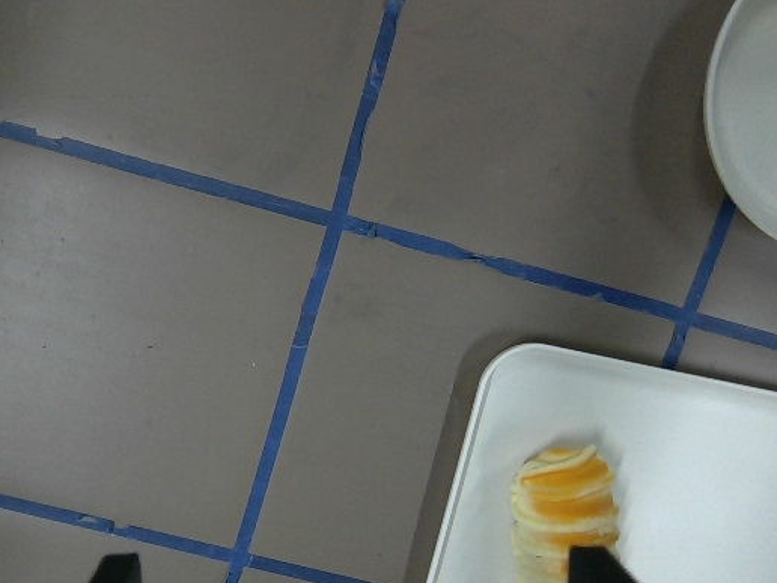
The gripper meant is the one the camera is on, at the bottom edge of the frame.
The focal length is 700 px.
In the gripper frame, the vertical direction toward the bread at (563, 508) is down.
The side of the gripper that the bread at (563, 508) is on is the right.
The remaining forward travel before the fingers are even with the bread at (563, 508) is 26.7 centimetres.
